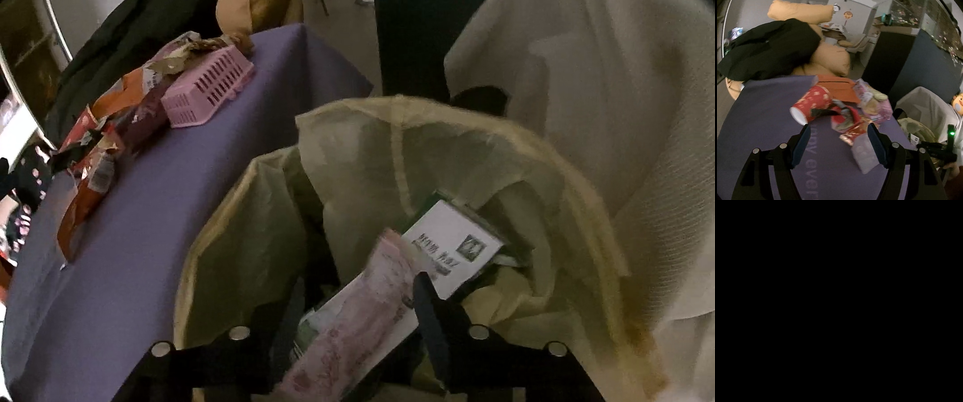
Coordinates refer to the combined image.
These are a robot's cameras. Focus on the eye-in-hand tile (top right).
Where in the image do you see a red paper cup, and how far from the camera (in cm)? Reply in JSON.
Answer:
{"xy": [810, 107], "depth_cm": 19.9}

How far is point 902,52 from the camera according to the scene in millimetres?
403

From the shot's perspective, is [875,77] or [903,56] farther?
[875,77]

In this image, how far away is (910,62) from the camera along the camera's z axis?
37.1 cm

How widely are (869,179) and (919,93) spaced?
19.90 inches

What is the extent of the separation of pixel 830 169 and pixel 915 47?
0.546 m

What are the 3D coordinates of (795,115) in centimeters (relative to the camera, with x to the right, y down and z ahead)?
(-9.7, 3.4, 20.7)

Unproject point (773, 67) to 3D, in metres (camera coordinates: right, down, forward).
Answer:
(-0.249, -0.122, 0.311)

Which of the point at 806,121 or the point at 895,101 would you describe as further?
the point at 895,101

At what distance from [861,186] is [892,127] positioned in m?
0.205

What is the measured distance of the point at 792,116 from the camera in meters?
0.225

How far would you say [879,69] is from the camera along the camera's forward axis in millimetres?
631

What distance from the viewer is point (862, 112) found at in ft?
0.987

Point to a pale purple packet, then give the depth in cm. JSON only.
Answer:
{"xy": [864, 155], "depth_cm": 17.7}

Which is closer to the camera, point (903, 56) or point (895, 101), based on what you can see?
point (903, 56)

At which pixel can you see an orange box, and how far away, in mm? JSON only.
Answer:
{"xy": [837, 89], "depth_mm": 291}

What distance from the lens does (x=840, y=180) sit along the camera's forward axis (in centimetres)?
13.8

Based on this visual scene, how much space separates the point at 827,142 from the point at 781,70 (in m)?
0.321

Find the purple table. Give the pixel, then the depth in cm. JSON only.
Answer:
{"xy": [765, 127], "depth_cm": 17.8}

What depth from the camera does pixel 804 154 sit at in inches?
6.44

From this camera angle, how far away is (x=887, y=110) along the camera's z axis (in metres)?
0.285
